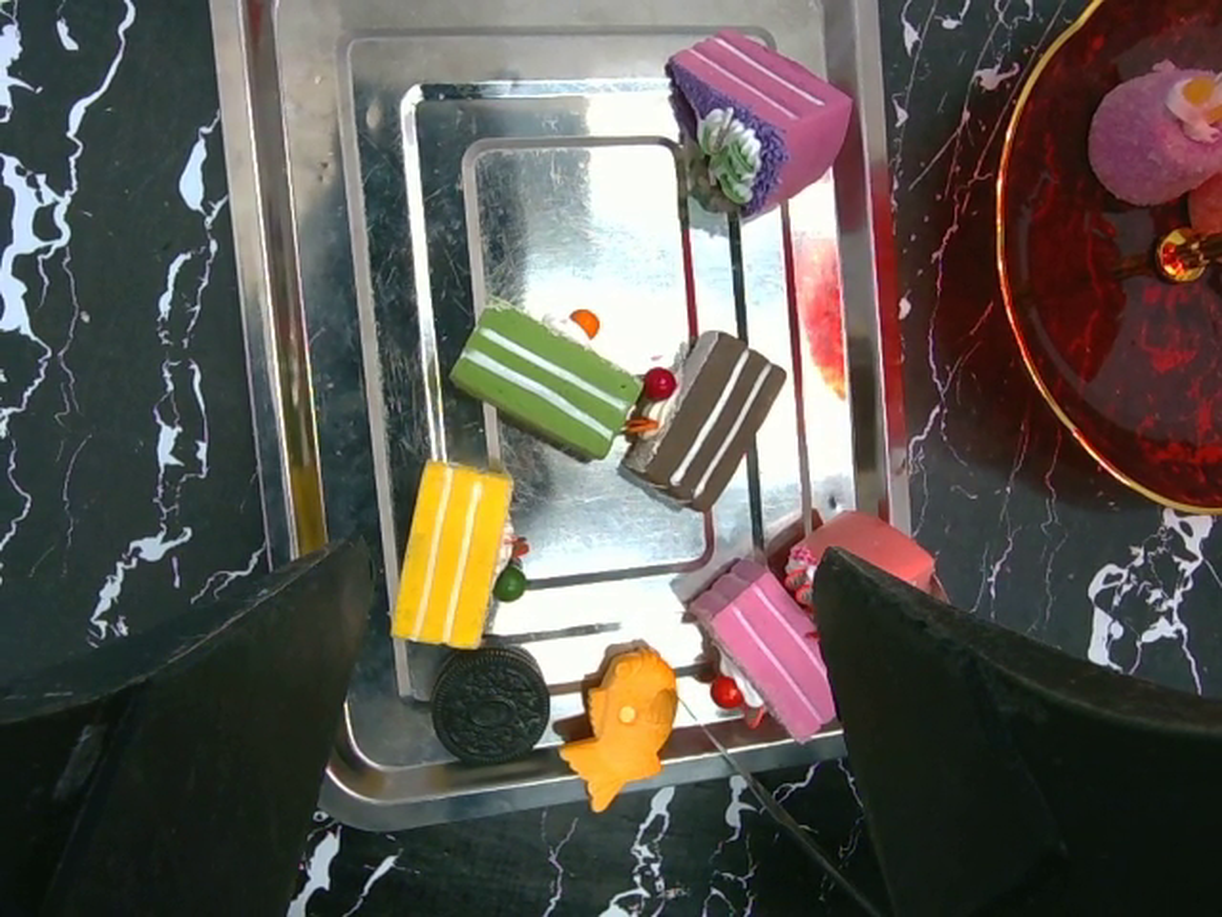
Pretend the robot grabs the pink block sweet @ (757, 625) and brings it to the yellow sweet @ (461, 516). Does the gripper carry it left or right in the frame?
Answer:
left
To bring the pink block sweet @ (757, 625) to the silver tray @ (434, 157), should the robot move it toward the left or the right side of the image?
Answer:
left
The yellow sweet @ (461, 516) remains still. In the picture, must the silver tray @ (434, 157) travel down or up to get to it?
Answer:
down
Is the yellow sweet @ (461, 516) narrow enough to fit between fingers that open to 0.01 m?
Answer:
no
